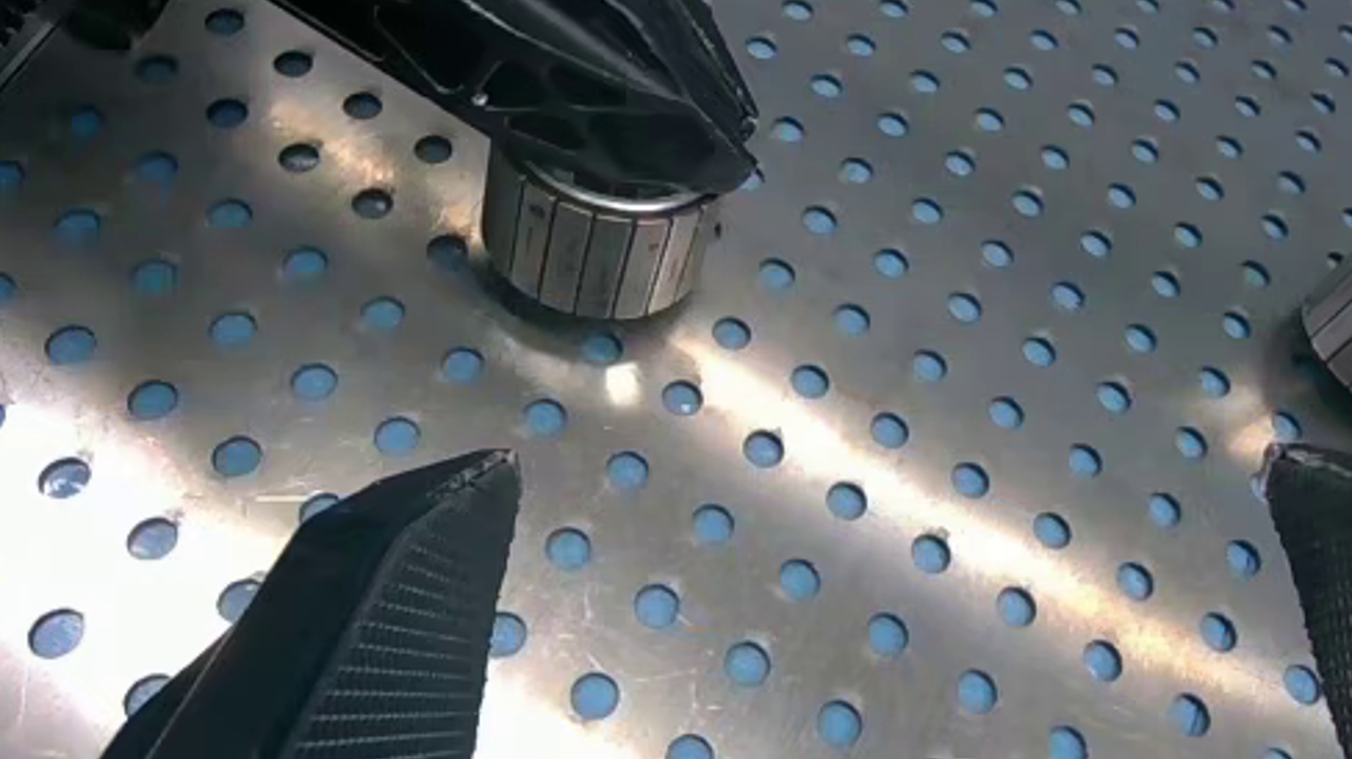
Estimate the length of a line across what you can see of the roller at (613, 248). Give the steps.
Real span: about 3.4 cm
Opposite edges: (482, 218), (695, 267)
Span in the image = sqrt((695 - 482)^2 + (267 - 218)^2) = 219 px
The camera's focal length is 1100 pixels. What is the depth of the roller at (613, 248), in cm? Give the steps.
Depth = focal length * real span / span in the image = 1100 * 3.4 / 219 = 17.1 cm
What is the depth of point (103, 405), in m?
0.157
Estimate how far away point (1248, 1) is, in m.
0.289
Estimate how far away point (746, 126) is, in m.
0.163
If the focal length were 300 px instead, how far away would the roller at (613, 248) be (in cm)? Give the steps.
Depth = focal length * real span / span in the image = 300 * 3.4 / 219 = 4.7 cm
